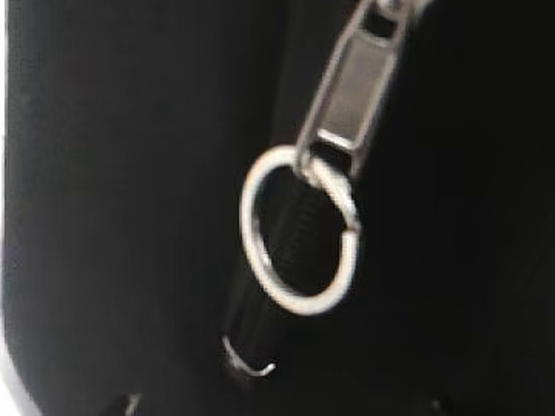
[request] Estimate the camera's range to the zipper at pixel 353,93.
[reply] about 4.0 inches
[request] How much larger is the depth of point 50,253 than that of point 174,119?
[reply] about 1.5 inches
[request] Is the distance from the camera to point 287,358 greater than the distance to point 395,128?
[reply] yes
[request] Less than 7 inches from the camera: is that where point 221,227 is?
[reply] yes
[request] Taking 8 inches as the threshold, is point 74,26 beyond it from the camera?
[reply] no
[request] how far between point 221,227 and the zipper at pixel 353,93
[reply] about 1.7 inches
